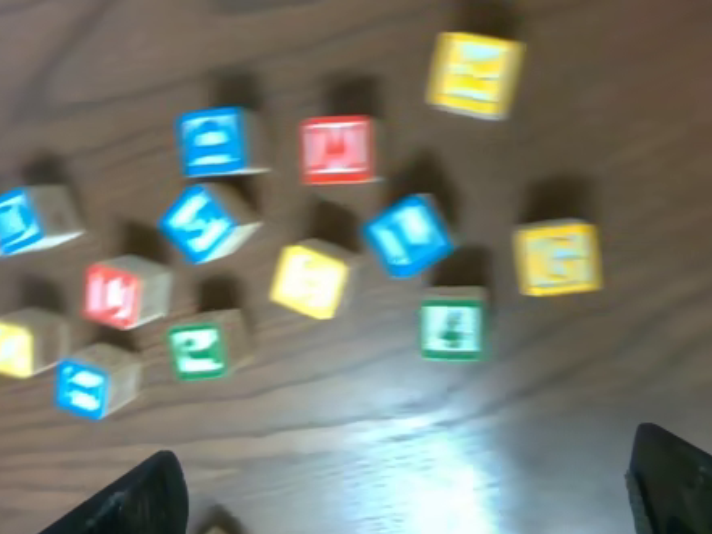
- Which direction and how far sideways to align the fingertips with the yellow-faced cube at (554,244) (mm)?
= right 72
- Suppose you drive the end effector forward by 300 millimetres. Would you still come up short of the yellow-faced cube at (554,244)? True or false?
= False
